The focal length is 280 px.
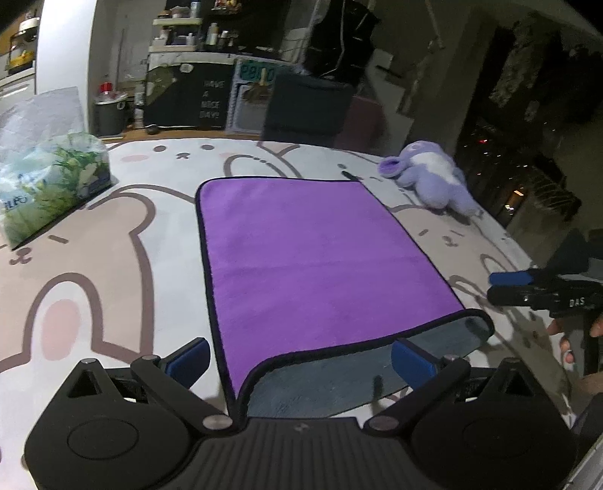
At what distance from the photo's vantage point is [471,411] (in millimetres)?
56

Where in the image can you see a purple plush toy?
(433, 181)

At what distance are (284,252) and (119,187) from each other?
25.1 cm

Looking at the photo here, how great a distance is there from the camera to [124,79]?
1.453 meters

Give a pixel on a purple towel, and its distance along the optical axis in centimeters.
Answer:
(309, 256), 30.0 centimeters

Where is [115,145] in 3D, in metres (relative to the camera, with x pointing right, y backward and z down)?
(-0.339, -0.396, -0.240)

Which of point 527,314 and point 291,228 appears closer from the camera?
point 291,228

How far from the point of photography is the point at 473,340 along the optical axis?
0.842 feet

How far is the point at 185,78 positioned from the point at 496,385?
207.6cm

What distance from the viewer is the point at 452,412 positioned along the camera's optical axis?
5.8cm

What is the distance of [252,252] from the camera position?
28.3 cm

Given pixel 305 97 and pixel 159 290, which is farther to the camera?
pixel 305 97

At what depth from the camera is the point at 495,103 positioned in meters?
1.411

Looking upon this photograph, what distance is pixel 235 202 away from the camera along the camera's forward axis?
1.112ft

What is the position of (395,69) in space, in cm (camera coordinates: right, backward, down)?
(75.7, -169.2, -163.8)

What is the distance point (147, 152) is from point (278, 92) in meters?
0.753

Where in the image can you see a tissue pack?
(45, 177)

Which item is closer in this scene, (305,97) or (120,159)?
(120,159)

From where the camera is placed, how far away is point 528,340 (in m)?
0.309

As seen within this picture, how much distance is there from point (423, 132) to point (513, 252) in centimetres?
279.5
